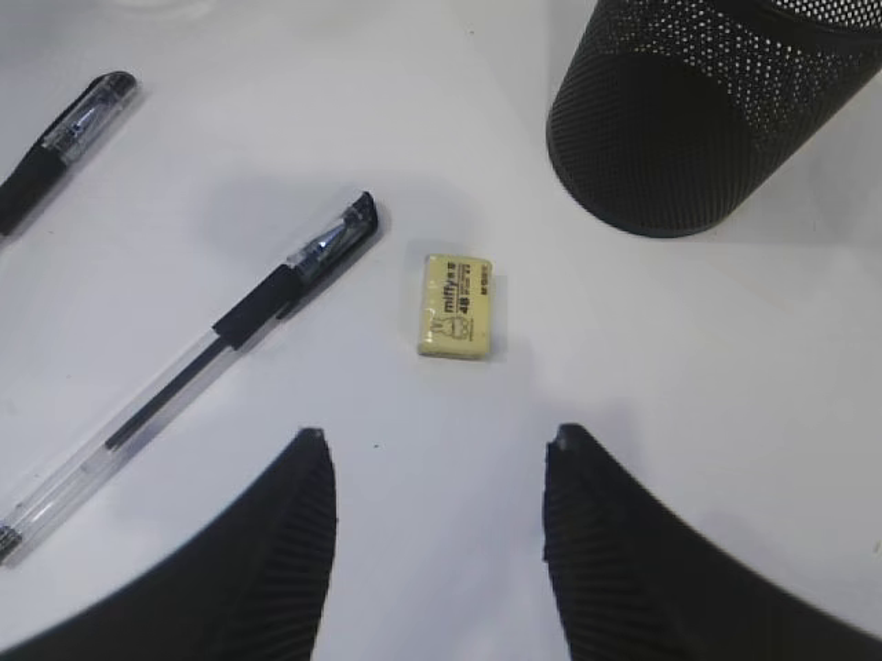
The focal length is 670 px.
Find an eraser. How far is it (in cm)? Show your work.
Position in the image: (458, 307)
Edge pixels: (453, 359), (460, 257)
Apparent size = √((460 − 453)² + (359 − 257)²) = 102 px
Physical size ≈ 3.4 cm
Distance = focal length × physical size / apparent size = 670 × 3.4 / 102 = 22.3 cm
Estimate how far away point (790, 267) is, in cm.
24.9
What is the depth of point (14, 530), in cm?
18.5
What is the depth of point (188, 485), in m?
0.196
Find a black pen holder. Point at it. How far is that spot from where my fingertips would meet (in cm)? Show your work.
Where the fingertips would meet: pixel (437, 446), depth ≈ 12.1 cm
Black pen holder: pixel (689, 112), depth ≈ 18.8 cm
Forward = object depth − fingertip depth = 18.8 − 12.1 = 6.7 cm
Right of the fingertips ≈ 6.9 cm
Down from the fingertips ≈ -7.9 cm
Straight-line distance = √(forward² + right² + down²) = √(6.7² + 6.9² + (-7.9)²) = 12.4 cm
